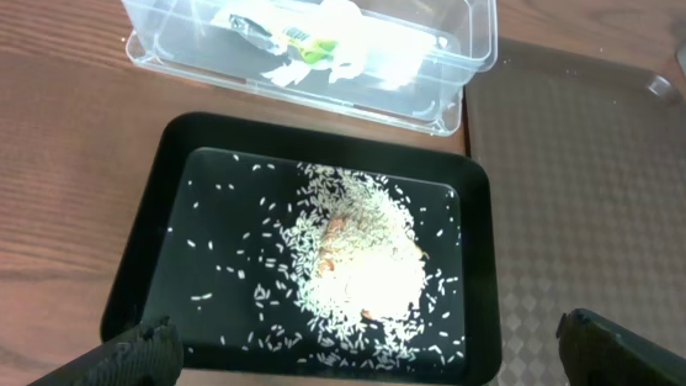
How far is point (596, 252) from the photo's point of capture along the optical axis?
374mm

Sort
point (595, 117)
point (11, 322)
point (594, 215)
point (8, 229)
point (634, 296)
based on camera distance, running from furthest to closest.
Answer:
point (595, 117)
point (594, 215)
point (634, 296)
point (8, 229)
point (11, 322)

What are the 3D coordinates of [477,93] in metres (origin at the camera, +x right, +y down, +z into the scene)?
(0.148, -0.110, 0.432)

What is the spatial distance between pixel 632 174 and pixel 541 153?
113 millimetres

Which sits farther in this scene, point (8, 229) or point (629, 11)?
point (629, 11)

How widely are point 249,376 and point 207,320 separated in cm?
5.1

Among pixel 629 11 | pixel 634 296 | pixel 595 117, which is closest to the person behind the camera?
pixel 634 296

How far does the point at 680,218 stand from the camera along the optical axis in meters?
0.409

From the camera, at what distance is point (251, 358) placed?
0.294 m

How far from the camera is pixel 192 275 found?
0.311 m

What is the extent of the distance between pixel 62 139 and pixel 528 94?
18.19 inches

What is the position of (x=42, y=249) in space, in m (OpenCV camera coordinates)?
(-0.221, 0.042, 0.305)

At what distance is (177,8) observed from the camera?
32.3cm

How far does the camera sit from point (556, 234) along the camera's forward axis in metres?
0.375

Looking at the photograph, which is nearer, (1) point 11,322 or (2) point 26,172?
(1) point 11,322

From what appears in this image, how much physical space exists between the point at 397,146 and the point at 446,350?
174 millimetres

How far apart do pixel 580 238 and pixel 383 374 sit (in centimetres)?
23.5

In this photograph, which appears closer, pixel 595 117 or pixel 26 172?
pixel 26 172

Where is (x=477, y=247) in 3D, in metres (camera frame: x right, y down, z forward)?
(0.117, 0.047, 0.342)

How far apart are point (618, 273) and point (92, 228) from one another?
0.464 metres

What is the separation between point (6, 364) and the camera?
10.75 inches

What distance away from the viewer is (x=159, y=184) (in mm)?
314

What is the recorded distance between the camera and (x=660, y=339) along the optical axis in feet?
1.138
